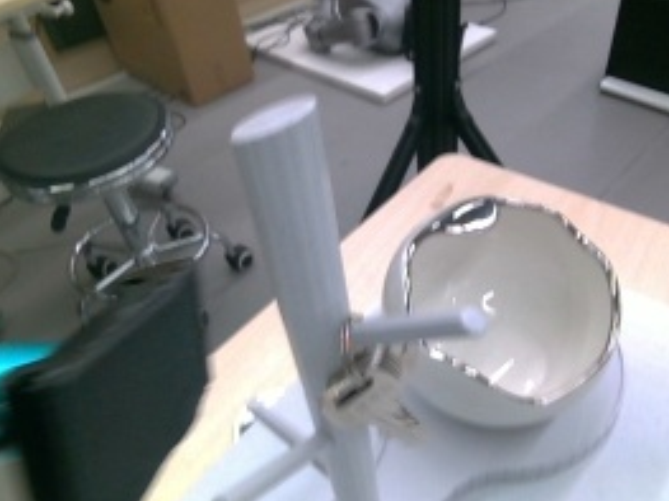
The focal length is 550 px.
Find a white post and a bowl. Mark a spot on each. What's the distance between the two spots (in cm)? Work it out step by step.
White post: at (278, 148), depth ≈ 11.6 cm
Bowl: at (499, 258), depth ≈ 34.7 cm
Offset in the image plane ≈ 9.2 cm
Depth offset = 34.7 − 11.6 = 23.1 cm
Distance = √(offset in the image plane² + depth offset²) = √(9.2² + 23.1²) = 24.9 cm
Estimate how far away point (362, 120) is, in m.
1.91
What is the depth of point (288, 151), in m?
0.12
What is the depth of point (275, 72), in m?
2.22
